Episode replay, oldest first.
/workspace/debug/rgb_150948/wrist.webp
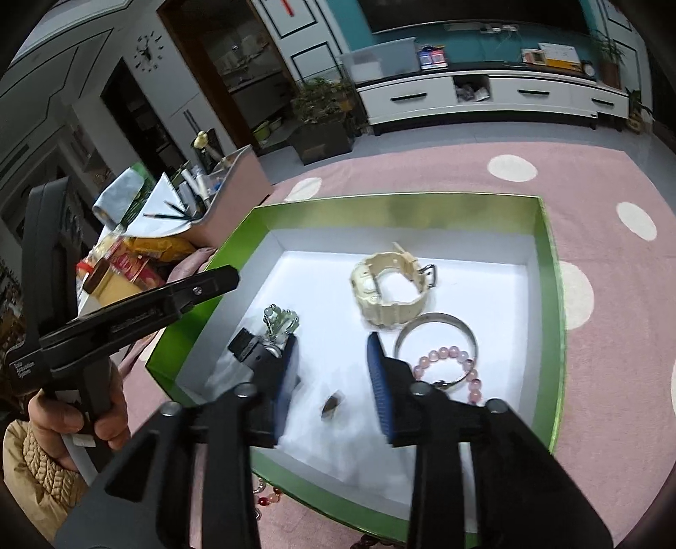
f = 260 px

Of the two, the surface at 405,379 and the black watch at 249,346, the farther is the black watch at 249,346.
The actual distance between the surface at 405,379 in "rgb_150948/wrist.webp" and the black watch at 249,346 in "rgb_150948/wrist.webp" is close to 11.5 centimetres.
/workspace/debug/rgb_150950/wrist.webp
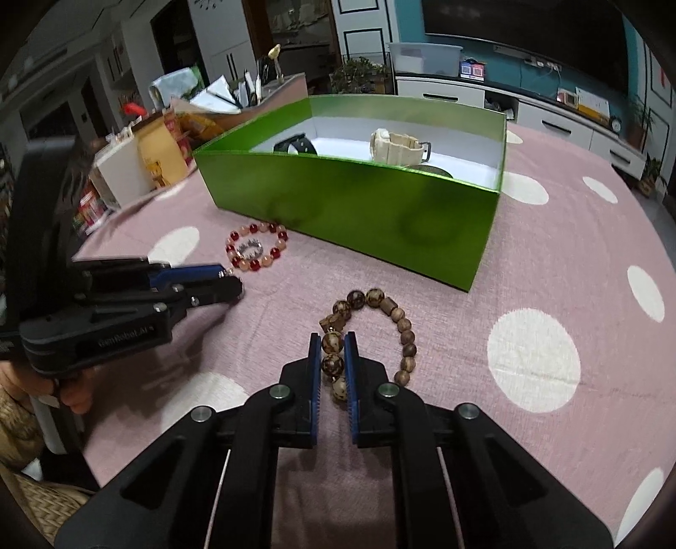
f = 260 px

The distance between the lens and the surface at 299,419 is 6.8 centimetres.
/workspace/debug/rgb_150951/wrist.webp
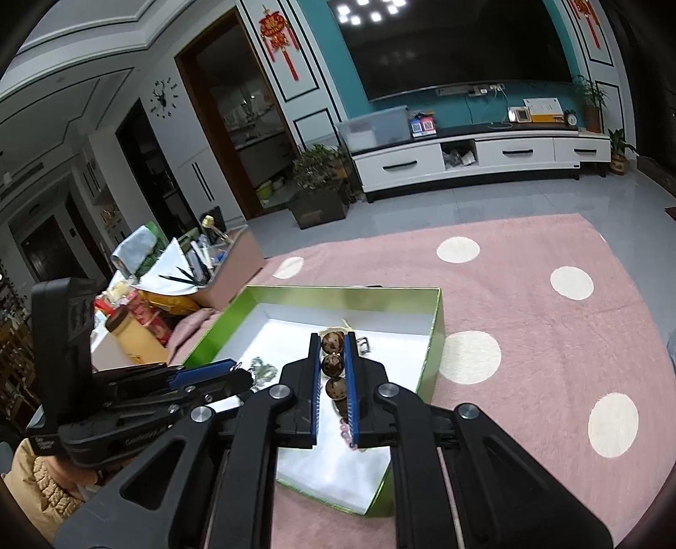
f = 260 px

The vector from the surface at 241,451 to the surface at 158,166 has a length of 453.3 centimetres.
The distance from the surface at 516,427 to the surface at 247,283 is 53.5 centimetres.
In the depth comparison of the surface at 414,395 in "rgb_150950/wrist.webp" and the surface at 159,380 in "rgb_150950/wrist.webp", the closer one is the surface at 414,395 in "rgb_150950/wrist.webp".
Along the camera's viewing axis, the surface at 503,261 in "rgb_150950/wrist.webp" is 16.4 centimetres out.
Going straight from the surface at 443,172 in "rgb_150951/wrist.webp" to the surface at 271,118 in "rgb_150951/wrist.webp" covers 315.8 centimetres.
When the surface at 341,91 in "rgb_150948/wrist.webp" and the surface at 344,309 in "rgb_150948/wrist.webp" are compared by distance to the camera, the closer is the surface at 344,309 in "rgb_150948/wrist.webp".
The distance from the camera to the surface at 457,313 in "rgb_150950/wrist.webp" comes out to 14.4 centimetres.
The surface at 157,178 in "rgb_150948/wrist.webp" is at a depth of 297.9 centimetres.
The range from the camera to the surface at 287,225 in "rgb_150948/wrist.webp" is 27.7 centimetres.
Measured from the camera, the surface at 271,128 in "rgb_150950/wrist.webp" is 29.4 centimetres away.
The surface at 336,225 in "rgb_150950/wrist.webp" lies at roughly 18.0 centimetres from the camera.
